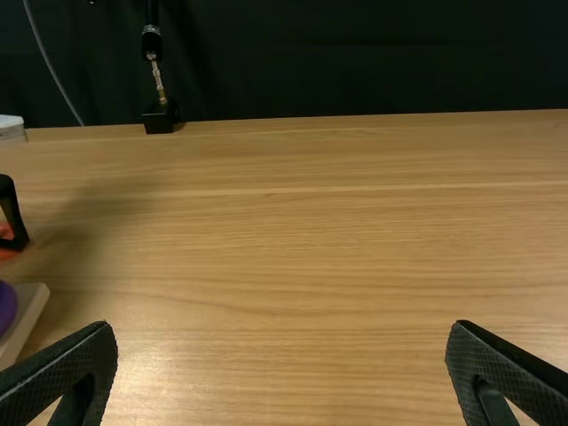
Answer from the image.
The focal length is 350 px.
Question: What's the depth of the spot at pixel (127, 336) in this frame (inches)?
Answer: roughly 10.5 in

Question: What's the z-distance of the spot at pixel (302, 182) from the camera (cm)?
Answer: roughly 43.1 cm

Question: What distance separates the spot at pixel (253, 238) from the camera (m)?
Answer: roughly 0.352 m

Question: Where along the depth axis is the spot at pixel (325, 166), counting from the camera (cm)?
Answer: roughly 46.2 cm

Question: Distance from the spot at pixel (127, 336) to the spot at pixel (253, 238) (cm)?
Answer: roughly 14.4 cm

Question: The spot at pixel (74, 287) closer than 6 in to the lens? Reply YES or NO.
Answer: NO

